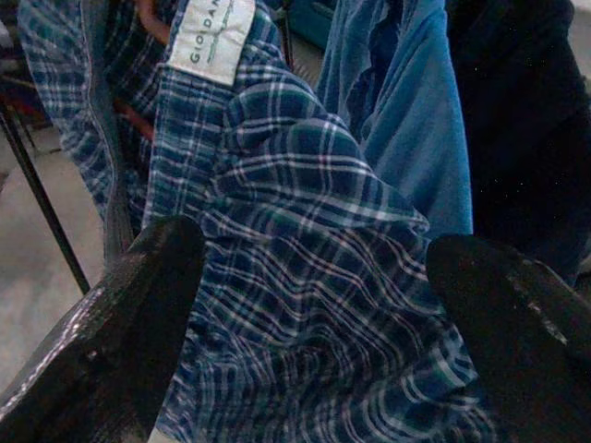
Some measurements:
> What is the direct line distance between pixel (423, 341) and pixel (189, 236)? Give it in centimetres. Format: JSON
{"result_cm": 8.4}
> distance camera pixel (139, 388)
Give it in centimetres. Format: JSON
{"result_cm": 6.4}
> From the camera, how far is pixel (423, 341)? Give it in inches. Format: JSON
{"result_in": 4.9}
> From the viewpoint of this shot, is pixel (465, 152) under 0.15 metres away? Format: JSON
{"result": false}
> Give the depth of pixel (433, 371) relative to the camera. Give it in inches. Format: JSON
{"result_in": 4.7}
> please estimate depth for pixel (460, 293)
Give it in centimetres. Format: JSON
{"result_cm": 9.2}
